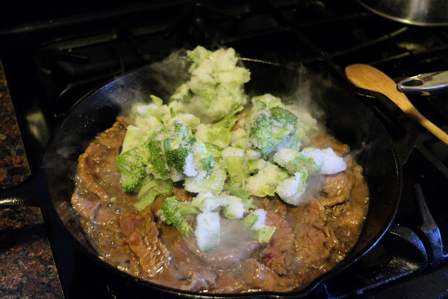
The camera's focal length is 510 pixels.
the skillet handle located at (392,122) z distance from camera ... 0.451 m.
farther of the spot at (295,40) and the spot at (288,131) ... The spot at (295,40).
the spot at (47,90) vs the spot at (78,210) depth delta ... 0.080 m.
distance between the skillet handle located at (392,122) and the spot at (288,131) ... 0.093 m.
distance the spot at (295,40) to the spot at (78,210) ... 0.310 m.
